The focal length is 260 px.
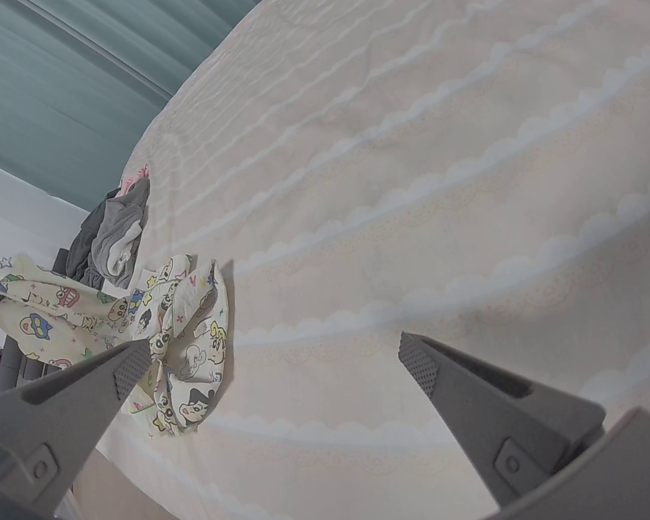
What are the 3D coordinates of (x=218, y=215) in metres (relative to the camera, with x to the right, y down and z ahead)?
(-0.143, -0.058, 0.330)

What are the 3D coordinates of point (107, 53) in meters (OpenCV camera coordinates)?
(-1.177, -1.132, 0.829)

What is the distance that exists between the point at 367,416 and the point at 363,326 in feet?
0.194

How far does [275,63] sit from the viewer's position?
1.308ft

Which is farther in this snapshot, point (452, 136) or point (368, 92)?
point (368, 92)

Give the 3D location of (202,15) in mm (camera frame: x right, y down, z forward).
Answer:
(-577, -1249, 875)

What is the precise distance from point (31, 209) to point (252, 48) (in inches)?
98.83

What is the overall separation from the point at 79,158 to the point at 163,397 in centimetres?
226.7

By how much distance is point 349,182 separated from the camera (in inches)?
8.83

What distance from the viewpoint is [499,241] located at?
0.149 metres

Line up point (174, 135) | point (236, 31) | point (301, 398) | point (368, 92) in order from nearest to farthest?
point (301, 398), point (368, 92), point (174, 135), point (236, 31)

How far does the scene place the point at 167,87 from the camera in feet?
3.807

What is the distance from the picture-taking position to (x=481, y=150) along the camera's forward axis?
0.165m

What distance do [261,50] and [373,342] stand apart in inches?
25.24

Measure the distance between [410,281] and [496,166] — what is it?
0.097 metres

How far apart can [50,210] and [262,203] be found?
2.693m

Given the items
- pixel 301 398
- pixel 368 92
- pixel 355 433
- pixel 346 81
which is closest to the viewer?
pixel 355 433

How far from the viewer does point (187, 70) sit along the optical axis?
111.5cm

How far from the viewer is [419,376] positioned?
9.1 centimetres

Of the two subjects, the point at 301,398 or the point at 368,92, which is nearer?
the point at 301,398

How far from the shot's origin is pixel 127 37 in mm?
813

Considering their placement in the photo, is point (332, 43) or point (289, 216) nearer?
point (289, 216)

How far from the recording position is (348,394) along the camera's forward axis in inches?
6.80
